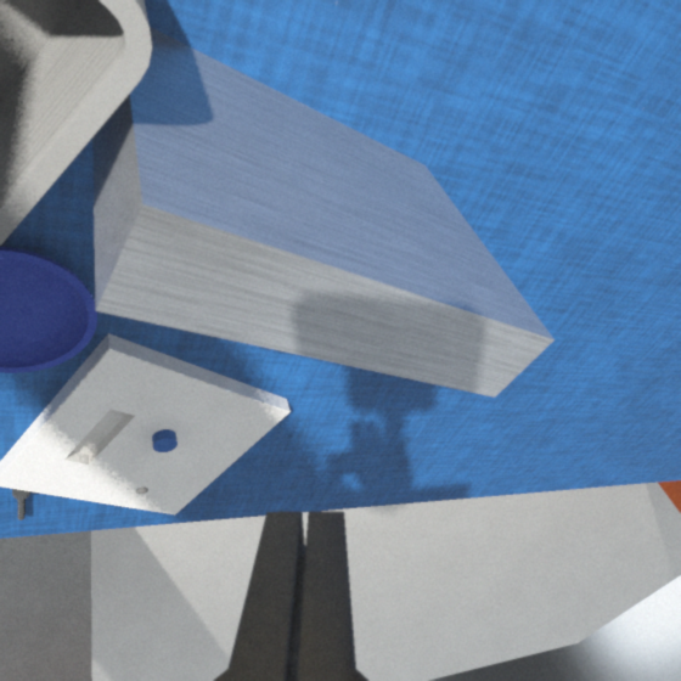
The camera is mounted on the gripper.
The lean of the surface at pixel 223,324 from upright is 90°.
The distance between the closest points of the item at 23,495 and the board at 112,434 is 5 mm.
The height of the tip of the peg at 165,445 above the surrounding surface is 6 mm.
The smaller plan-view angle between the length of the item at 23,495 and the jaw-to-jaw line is 68°.
